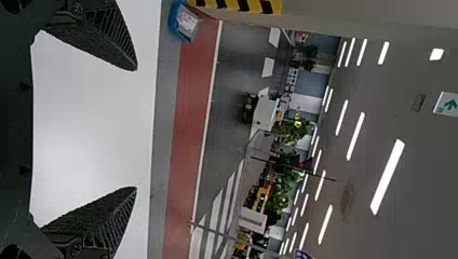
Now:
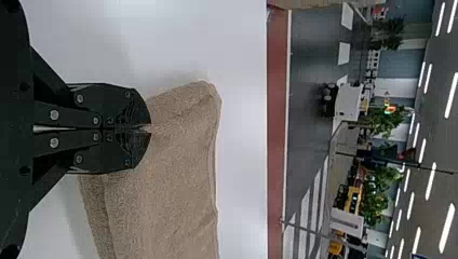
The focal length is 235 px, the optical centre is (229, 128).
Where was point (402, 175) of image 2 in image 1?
[302, 178]
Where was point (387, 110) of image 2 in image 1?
[295, 124]
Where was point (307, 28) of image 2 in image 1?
[236, 39]
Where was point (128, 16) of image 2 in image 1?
out of view
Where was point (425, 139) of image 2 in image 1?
[320, 151]
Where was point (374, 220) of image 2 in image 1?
[276, 217]
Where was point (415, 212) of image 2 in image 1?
[307, 210]
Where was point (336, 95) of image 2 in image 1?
[255, 105]
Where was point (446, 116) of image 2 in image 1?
[336, 133]
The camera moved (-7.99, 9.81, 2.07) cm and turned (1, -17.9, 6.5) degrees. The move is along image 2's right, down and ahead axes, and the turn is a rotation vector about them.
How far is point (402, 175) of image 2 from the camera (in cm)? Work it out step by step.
Match in image 1: (302, 178)
Lens distortion: small
Without the rotation = (302, 178) rotated by (-1, 17.9, -6.5) degrees = (402, 177)
Disparity in y = 177 − 175 = 2 px, too small to triangulate
Estimated depth ≈ 1110.3 cm
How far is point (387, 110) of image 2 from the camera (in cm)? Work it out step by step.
Match in image 1: (295, 124)
Lens distortion: small
Without the rotation = (295, 124) rotated by (-1, 17.9, -6.5) degrees = (384, 115)
Disparity in y = 115 − 110 = 5 px, too small to triangulate
Estimated depth ≈ 795.8 cm
